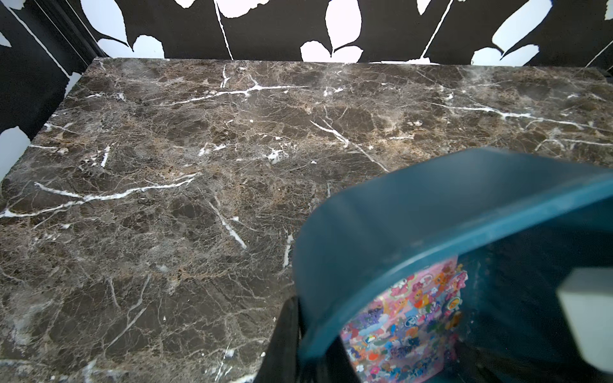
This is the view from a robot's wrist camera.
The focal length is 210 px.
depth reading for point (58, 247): 267mm
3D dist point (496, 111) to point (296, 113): 376mm
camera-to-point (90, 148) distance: 342mm
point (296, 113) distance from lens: 390mm
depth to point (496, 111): 403mm
